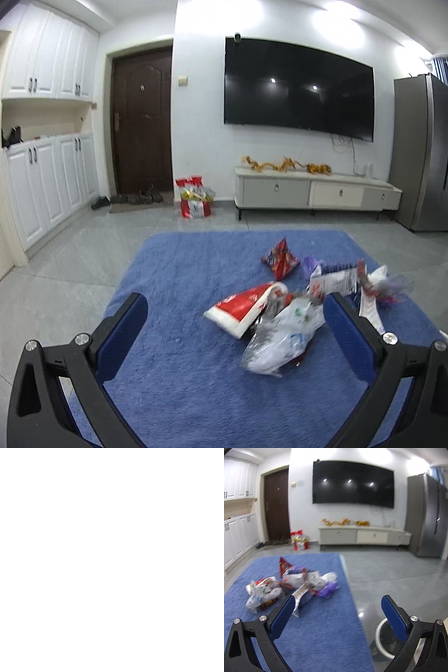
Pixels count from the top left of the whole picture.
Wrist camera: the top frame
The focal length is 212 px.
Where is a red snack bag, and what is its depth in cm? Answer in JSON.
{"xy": [279, 259], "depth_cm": 39.8}
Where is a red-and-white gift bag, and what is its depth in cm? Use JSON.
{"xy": [195, 205], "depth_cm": 184.0}
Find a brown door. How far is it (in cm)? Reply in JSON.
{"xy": [142, 124], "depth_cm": 220.6}
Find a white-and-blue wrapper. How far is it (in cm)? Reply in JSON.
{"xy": [337, 279], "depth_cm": 33.7}
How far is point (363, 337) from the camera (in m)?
0.068
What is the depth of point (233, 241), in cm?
53.2
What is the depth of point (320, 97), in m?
1.560
